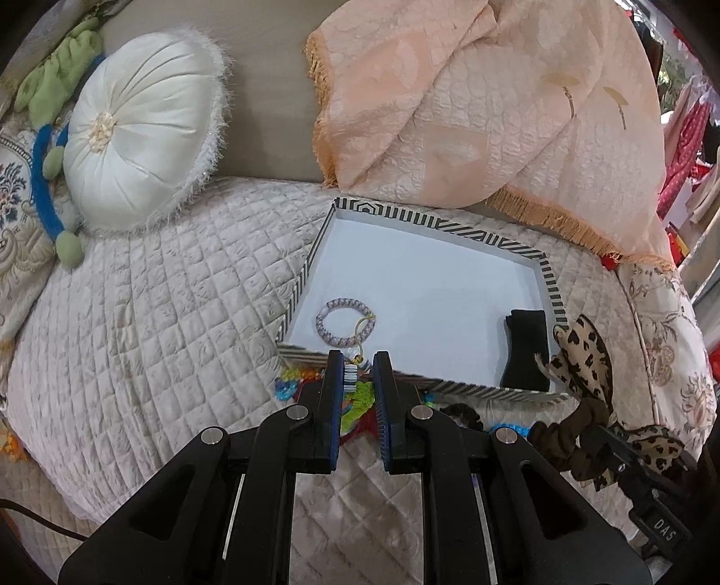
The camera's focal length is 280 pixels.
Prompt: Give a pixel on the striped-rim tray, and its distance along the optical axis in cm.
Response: [546, 279], 33.7 centimetres

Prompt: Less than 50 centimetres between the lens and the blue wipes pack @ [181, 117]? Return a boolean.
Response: Not visible

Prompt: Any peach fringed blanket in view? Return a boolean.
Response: True

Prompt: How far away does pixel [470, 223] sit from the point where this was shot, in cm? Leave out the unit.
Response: 43.1

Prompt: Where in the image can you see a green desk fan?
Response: Not in the image

